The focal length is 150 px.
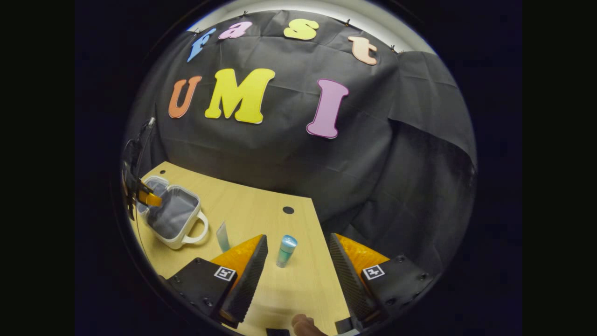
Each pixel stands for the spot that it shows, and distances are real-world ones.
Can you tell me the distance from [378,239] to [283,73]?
1.163 metres

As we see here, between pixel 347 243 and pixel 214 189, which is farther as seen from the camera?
pixel 214 189

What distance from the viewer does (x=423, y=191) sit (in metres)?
0.536

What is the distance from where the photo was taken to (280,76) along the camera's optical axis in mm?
553

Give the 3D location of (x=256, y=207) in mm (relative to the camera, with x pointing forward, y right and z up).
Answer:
(587, -184, -182)

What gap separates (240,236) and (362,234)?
783mm

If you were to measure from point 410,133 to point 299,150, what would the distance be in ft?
2.089

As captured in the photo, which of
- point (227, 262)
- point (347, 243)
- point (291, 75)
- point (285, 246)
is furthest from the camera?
point (291, 75)

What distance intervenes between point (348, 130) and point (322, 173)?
0.929 feet

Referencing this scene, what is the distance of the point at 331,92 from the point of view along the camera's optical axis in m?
0.584

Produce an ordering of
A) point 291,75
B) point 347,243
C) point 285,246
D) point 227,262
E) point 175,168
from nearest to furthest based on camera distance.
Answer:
1. point 227,262
2. point 347,243
3. point 285,246
4. point 291,75
5. point 175,168

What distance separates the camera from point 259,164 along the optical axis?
0.699 metres

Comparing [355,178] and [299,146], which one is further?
[355,178]

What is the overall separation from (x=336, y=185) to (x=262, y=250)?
2.335ft

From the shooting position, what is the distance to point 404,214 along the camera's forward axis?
0.611 metres

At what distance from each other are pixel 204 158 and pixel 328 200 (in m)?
0.737

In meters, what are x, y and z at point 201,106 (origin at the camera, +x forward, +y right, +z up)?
(0.565, -0.513, 0.377)

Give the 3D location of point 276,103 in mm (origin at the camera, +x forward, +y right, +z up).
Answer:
(596, -105, 343)

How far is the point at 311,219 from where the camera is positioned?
60.6 centimetres

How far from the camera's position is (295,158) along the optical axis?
703mm

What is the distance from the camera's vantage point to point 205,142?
62.9cm

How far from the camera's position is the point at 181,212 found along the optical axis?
1.286 feet

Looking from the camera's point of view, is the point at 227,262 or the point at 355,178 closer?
the point at 227,262
